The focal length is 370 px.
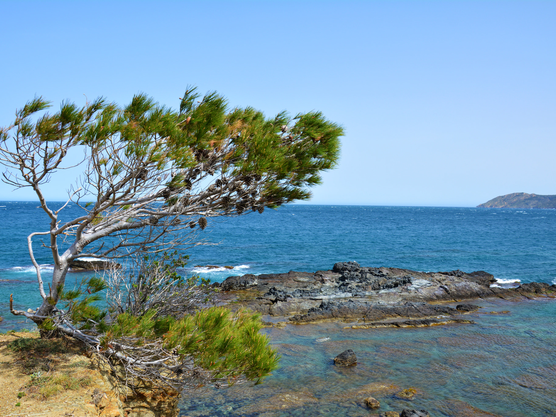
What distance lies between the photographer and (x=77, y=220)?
7.05m

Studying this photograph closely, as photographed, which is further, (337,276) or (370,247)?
(370,247)

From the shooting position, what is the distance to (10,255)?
33530mm

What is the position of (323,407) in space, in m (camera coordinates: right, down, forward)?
(1.17, 5.10, 9.59)

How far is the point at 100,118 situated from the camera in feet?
18.9

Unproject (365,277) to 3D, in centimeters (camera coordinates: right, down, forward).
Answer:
(536, 426, 2295)

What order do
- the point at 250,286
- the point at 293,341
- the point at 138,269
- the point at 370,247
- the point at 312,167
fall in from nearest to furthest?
the point at 312,167 < the point at 138,269 < the point at 293,341 < the point at 250,286 < the point at 370,247

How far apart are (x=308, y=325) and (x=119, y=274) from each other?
1077 centimetres

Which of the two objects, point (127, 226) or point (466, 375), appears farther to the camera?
point (466, 375)

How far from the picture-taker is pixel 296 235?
54.9 metres

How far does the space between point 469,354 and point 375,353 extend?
11.1 feet

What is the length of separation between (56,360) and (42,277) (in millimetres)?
20505

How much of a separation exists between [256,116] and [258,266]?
2516cm

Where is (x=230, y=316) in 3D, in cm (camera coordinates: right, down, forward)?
(-83, 188, 654)

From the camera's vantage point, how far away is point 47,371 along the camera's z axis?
6.52 metres

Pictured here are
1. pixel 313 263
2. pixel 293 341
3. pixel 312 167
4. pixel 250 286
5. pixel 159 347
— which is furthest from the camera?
pixel 313 263

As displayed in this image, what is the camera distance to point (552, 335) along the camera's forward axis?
15675 millimetres

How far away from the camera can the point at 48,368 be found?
6555 millimetres

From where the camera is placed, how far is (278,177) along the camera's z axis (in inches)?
261

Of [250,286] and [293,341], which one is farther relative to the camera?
[250,286]

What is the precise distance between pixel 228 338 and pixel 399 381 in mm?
7644

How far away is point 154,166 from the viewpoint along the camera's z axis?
599cm

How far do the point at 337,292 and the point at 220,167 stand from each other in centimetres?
1565
